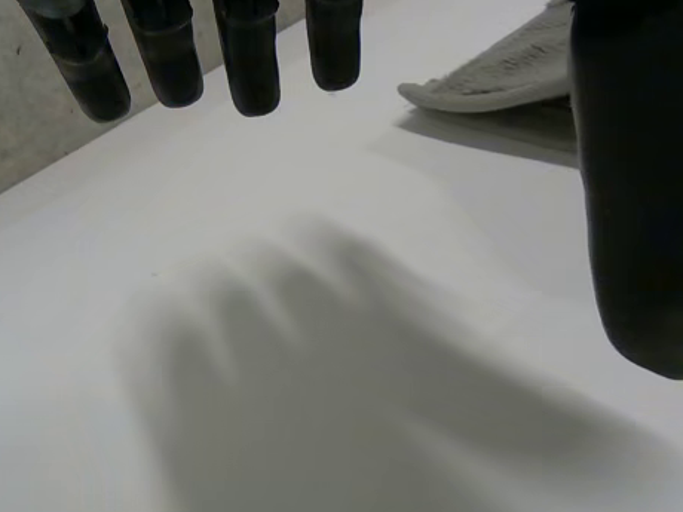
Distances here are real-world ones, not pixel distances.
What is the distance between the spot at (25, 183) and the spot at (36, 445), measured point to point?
17 inches

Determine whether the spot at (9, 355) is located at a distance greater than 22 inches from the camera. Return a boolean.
false

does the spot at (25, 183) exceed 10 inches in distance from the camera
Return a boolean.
true

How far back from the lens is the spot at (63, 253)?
13 inches

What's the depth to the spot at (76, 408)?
8 inches

